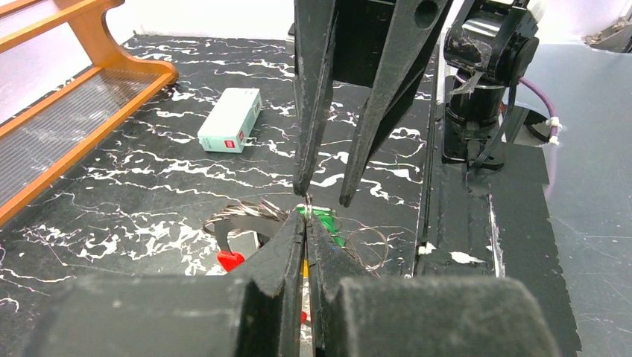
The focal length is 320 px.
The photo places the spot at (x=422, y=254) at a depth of 31.5 centimetres.
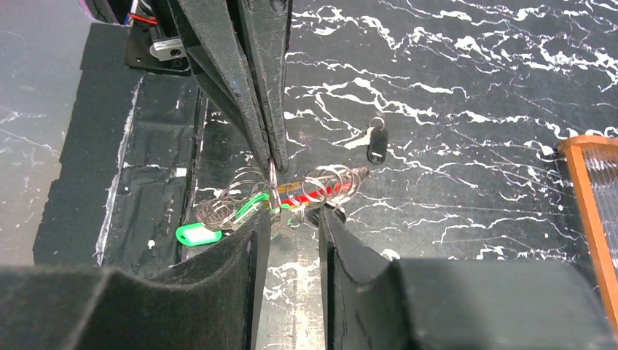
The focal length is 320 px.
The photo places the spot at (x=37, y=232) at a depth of 27.6 centimetres.
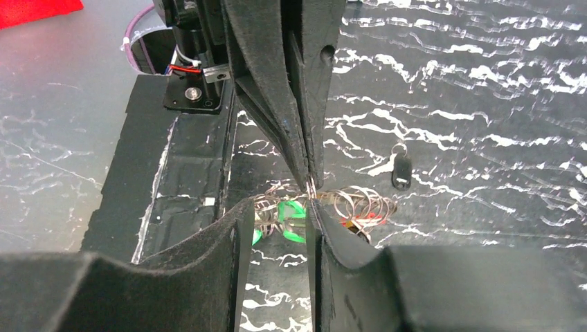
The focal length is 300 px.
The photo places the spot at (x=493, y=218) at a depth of 33.3 centimetres.
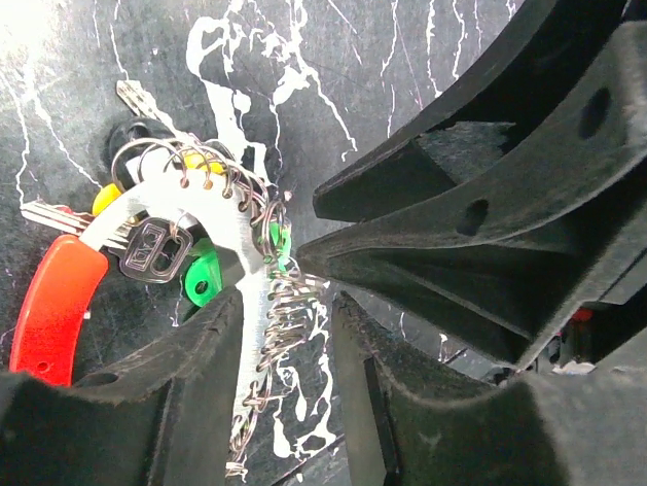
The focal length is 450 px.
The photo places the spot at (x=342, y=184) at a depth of 15.8 centimetres.
